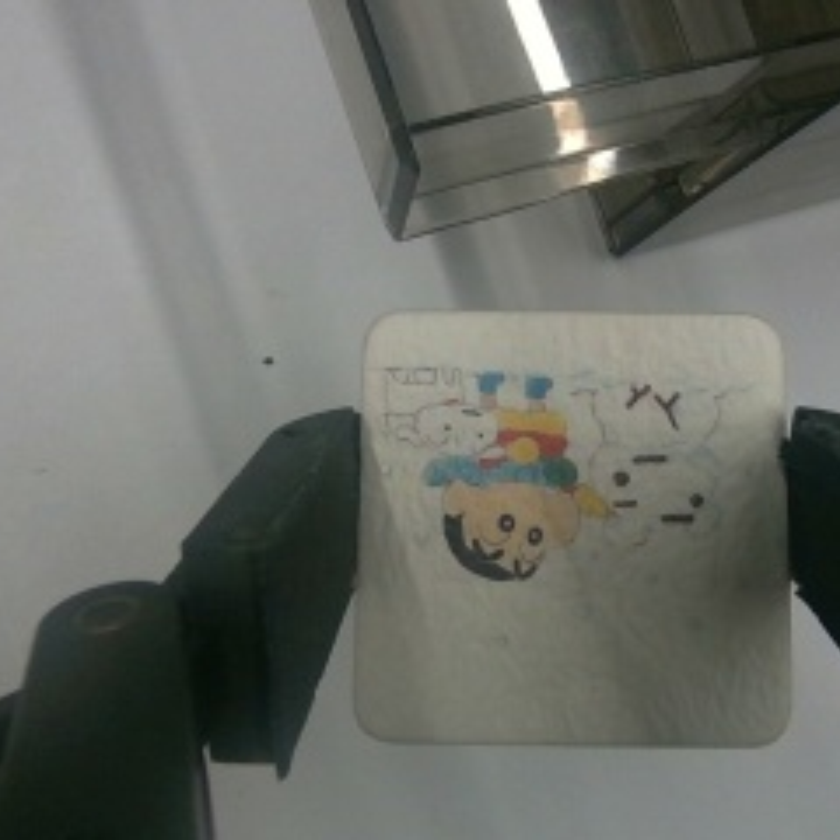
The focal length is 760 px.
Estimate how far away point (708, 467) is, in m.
0.088
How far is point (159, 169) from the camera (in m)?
0.181
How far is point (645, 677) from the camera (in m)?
0.086
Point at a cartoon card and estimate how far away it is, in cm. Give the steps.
Location: (572, 589)
Edge pixels: (574, 316), (574, 743)
Size in pixels = 743 - 316 = 427 px
Physical size ≈ 4.9 cm
Depth = focal length × physical size / size in pixels = 760 × 4.9 / 427 = 8.7 cm
